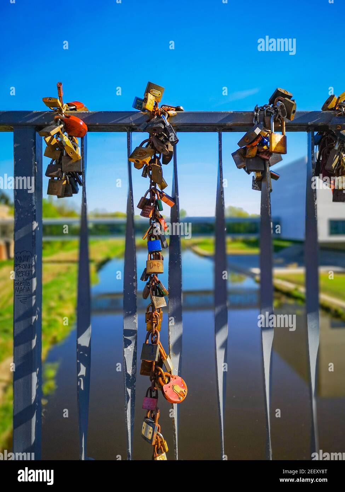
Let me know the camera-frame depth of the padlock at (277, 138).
The padlock at (277, 138) sits about 83.2 cm away.
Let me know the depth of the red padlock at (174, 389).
The red padlock at (174, 389) sits about 83.4 cm away.
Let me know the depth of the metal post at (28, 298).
The metal post at (28, 298) sits about 89.0 cm away.
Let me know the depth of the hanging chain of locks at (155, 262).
The hanging chain of locks at (155, 262) sits about 84.9 cm away.
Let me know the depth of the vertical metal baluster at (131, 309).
The vertical metal baluster at (131, 309) sits about 89.0 cm away.
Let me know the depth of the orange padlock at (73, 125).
The orange padlock at (73, 125) sits about 83.8 cm away.
